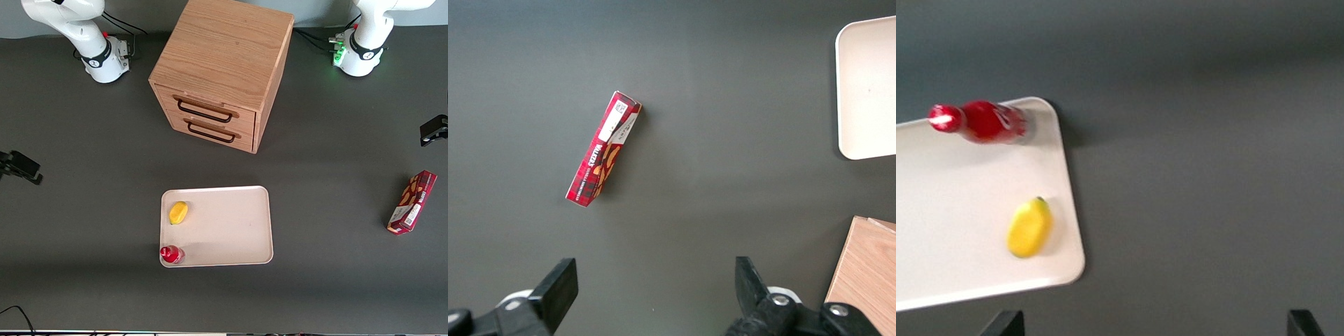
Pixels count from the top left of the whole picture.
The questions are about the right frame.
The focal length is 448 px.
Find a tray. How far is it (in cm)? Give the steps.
Location: (907, 224)
Opposite edges: (928, 118), (964, 300)
Span in pixels = √((964 − 928)² + (300 − 118)²) = 186 px
Real span ≈ 27.0 cm
Distance from the camera = focal length × real span / span in pixels = 448 × 27.0 / 186 = 65.0 cm
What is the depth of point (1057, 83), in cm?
63.3
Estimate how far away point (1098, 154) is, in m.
0.63
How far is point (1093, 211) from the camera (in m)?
0.64
